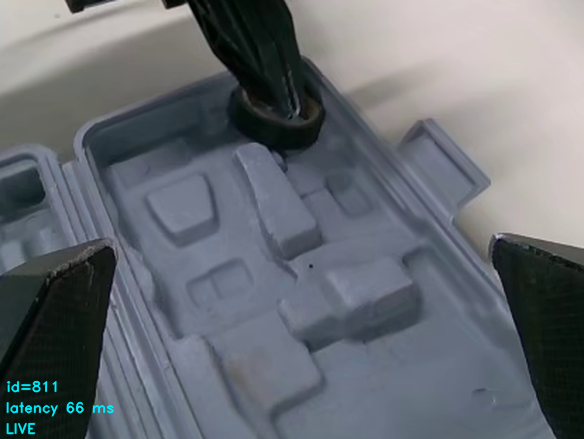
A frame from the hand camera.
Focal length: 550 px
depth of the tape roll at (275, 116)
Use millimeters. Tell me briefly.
The distance between the lens and the tape roll at (275, 116) is 239 mm.
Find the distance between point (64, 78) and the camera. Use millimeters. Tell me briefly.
Point (64, 78) sits 291 mm from the camera.
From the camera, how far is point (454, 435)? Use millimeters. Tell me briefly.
Relative to the camera, point (454, 435) sits at a depth of 183 mm.
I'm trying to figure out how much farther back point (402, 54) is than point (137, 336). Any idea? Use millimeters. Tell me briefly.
The difference in camera distance, point (402, 54) minus point (137, 336), is 109 mm.
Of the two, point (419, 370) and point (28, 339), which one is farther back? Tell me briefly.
Of point (419, 370) and point (28, 339), the one sitting further away is point (419, 370).
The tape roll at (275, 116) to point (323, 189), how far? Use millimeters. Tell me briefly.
Point (323, 189) lies at a distance from the tape roll at (275, 116) of about 38 mm.
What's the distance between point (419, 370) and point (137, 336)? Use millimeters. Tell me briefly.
Between point (419, 370) and point (137, 336), the distance is 100 mm.
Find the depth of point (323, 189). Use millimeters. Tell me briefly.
Point (323, 189) lies at roughly 240 mm from the camera.
